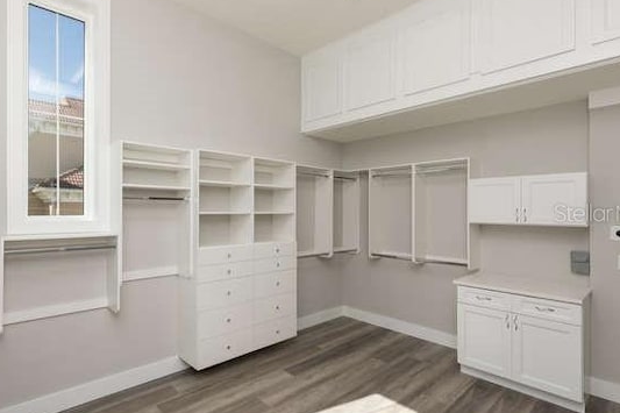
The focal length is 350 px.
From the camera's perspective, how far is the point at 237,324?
3104 millimetres

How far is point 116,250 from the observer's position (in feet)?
8.24

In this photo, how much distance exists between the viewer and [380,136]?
4371mm

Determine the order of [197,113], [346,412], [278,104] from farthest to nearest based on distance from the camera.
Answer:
[278,104], [197,113], [346,412]

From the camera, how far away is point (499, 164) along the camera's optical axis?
3.49m

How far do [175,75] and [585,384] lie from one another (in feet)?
13.7

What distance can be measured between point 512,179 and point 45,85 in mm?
3750

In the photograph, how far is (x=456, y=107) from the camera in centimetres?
321

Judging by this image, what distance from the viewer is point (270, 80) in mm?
3873

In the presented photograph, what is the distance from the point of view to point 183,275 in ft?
9.79

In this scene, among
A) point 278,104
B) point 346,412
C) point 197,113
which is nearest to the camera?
point 346,412

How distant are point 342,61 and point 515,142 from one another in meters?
1.86

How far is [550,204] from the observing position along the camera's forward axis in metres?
2.91

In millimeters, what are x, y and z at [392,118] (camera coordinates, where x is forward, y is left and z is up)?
(3502, -795, 858)

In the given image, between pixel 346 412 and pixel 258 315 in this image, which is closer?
pixel 346 412

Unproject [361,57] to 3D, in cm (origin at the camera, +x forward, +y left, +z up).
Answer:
(360, -50, 149)

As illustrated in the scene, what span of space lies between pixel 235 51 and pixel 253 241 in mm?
1912

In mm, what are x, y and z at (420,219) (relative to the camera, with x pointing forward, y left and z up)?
(3912, -1192, -144)

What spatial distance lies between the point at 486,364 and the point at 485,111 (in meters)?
2.21

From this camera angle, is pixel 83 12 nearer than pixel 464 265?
Yes

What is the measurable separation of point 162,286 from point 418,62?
2954 mm

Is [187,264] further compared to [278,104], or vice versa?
[278,104]

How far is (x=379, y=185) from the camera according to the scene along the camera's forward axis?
4415 mm
